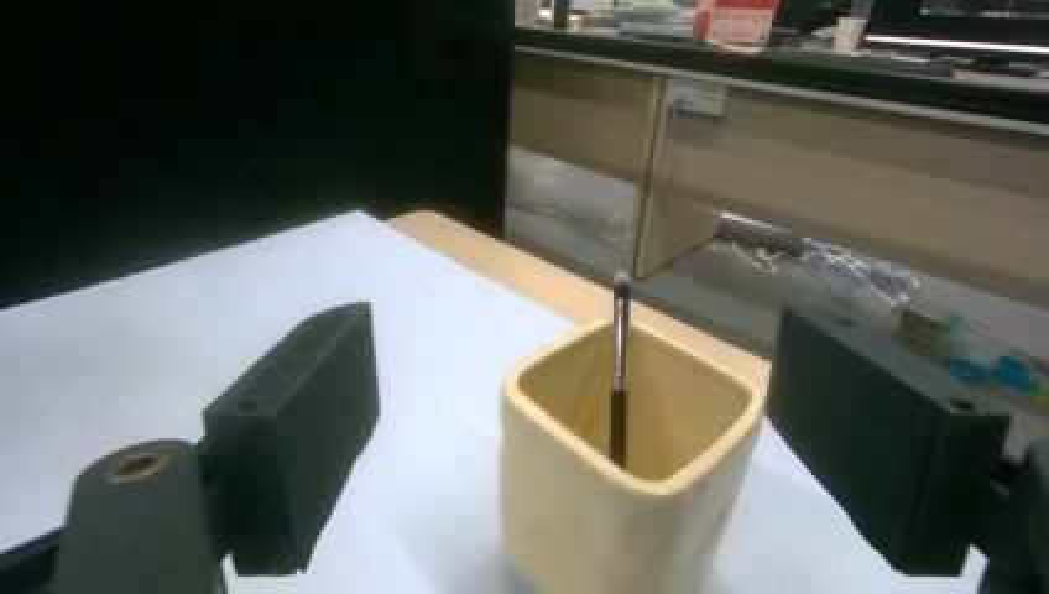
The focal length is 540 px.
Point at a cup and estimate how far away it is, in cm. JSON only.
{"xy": [629, 483], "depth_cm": 17.0}
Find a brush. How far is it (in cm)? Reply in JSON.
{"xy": [619, 372], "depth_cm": 23.7}
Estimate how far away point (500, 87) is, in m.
1.332
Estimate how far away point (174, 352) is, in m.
0.391
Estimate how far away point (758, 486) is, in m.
0.310
